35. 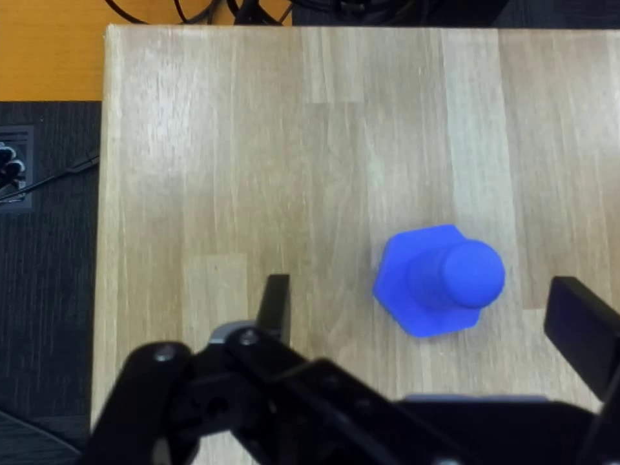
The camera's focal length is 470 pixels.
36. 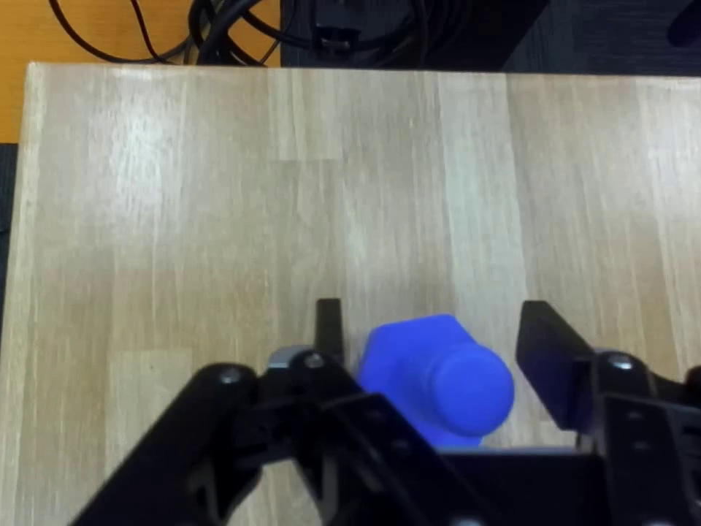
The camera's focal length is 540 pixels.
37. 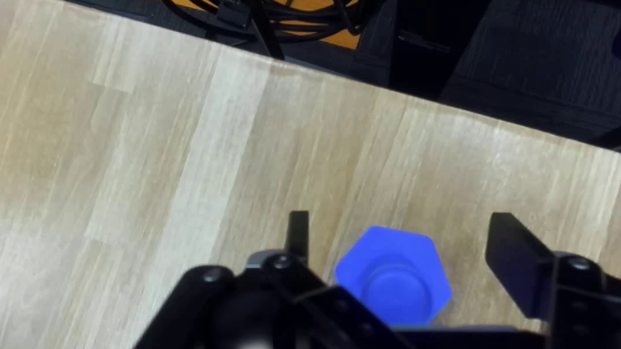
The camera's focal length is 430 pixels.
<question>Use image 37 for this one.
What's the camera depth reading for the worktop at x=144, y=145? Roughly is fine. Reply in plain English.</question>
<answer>The photo places the worktop at x=144, y=145 at a depth of 222 mm.</answer>
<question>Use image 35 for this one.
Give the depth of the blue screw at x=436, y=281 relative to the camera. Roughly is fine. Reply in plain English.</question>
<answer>From the lens, the blue screw at x=436, y=281 is about 157 mm away.</answer>
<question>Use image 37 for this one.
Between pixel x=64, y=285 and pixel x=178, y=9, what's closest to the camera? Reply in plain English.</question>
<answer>Of pixel x=64, y=285 and pixel x=178, y=9, nearest the camera position is pixel x=64, y=285.</answer>
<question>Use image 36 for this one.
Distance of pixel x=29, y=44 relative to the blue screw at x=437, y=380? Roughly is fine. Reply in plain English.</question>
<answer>The Euclidean distance from the blue screw at x=437, y=380 to pixel x=29, y=44 measures 1191 mm.</answer>
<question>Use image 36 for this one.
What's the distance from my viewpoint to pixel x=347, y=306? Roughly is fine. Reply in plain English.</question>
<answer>By my estimate, pixel x=347, y=306 is 196 mm from the camera.</answer>
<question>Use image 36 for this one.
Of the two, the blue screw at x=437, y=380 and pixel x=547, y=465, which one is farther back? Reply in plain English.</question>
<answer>Out of the blue screw at x=437, y=380 and pixel x=547, y=465, the one further from the camera is the blue screw at x=437, y=380.</answer>
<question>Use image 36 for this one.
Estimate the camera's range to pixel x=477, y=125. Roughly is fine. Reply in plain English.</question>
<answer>Along the camera's viewing axis, pixel x=477, y=125 is 214 mm out.</answer>
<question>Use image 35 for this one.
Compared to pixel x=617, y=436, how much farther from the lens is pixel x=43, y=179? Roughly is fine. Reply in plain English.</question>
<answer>From the viewpoint, pixel x=43, y=179 is farther than pixel x=617, y=436 by approximately 953 mm.</answer>
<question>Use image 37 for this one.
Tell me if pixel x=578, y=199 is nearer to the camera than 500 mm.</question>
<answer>yes</answer>
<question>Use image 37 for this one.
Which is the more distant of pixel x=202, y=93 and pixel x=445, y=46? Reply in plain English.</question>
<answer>Between pixel x=202, y=93 and pixel x=445, y=46, the object deeper in the scene is pixel x=445, y=46.</answer>
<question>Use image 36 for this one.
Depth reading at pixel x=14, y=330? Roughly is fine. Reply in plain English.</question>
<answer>The depth of pixel x=14, y=330 is 184 mm.</answer>
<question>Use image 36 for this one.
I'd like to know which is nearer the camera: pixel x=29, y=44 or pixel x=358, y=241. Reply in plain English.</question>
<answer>Between pixel x=29, y=44 and pixel x=358, y=241, the one closer to the camera is pixel x=358, y=241.</answer>
